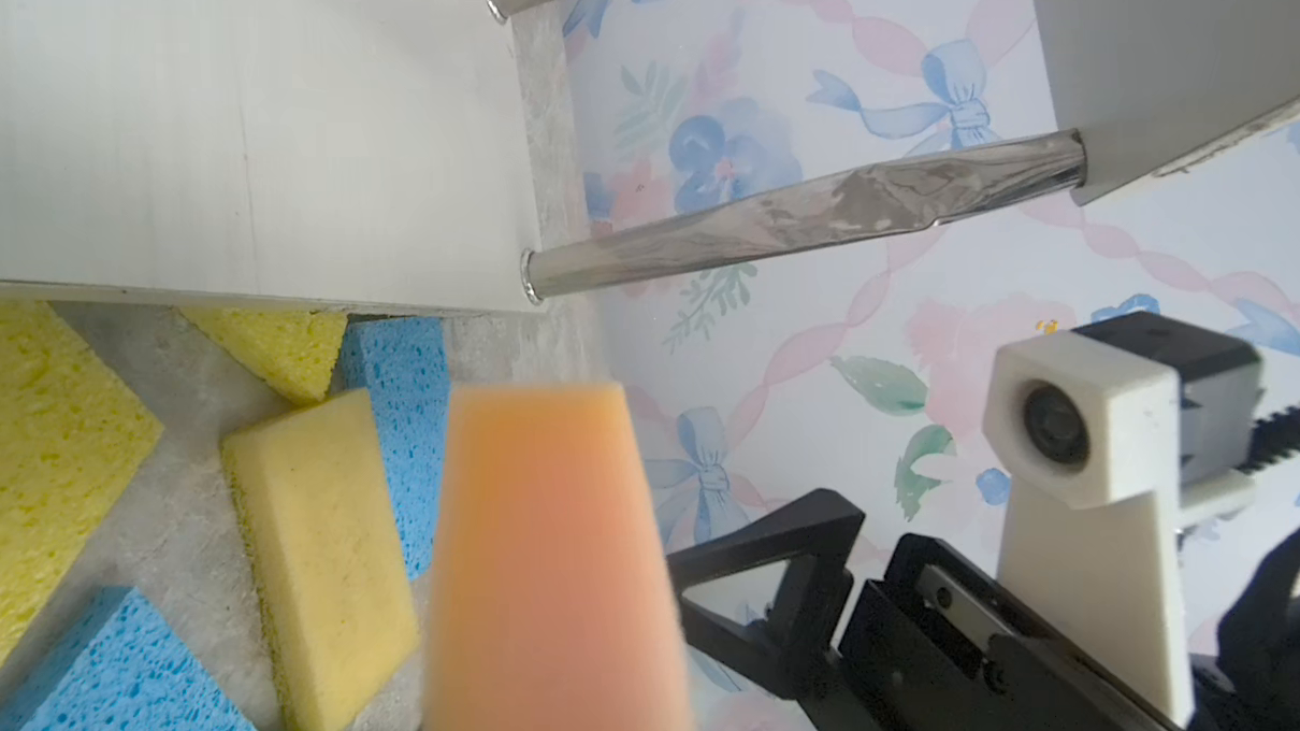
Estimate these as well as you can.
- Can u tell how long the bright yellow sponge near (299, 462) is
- around 4.6 inches
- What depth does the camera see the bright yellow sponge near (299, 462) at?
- around 11.2 inches
